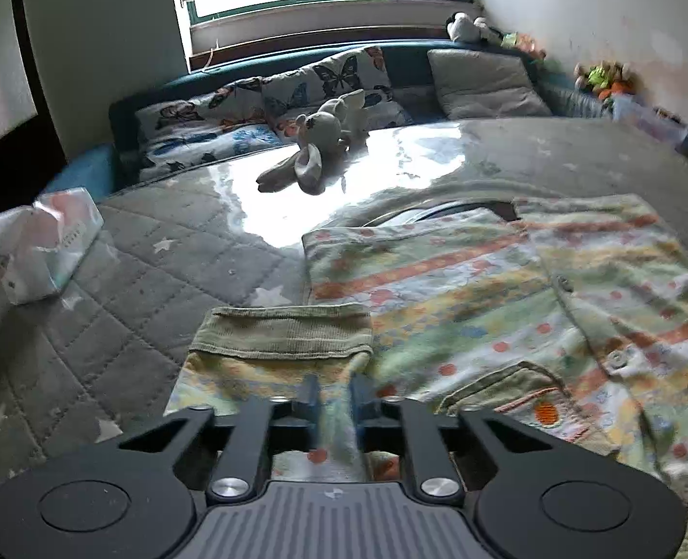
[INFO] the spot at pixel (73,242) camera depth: 11.2 in
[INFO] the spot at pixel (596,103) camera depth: 51.0 in
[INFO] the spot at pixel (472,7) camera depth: 79.5 in
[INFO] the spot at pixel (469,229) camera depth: 10.5 in
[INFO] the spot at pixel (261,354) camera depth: 7.5 in
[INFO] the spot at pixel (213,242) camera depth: 11.3 in
